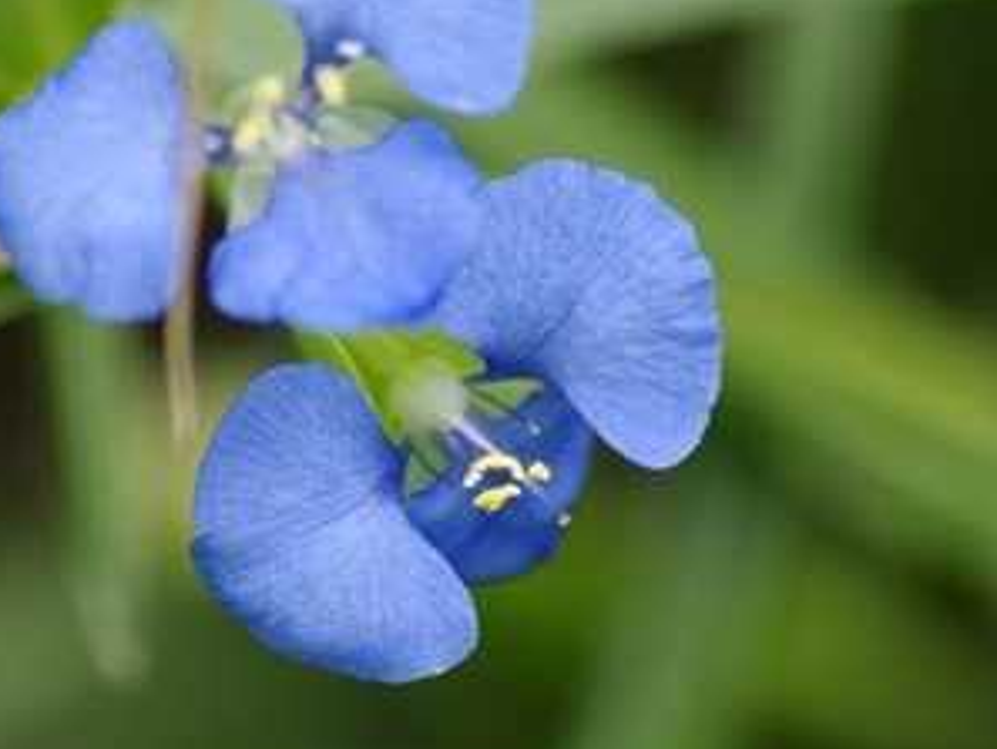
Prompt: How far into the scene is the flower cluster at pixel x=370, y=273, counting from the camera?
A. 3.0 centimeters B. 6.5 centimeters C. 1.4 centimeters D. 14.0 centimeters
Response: D

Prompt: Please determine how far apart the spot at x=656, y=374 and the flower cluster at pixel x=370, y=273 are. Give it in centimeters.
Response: 1.2 centimeters

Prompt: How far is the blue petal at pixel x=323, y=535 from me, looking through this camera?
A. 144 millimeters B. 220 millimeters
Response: A

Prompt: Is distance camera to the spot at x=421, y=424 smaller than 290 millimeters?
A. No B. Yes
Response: B

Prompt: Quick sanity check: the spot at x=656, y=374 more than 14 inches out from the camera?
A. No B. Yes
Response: A

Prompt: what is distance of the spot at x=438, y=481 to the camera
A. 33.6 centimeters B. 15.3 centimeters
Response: B

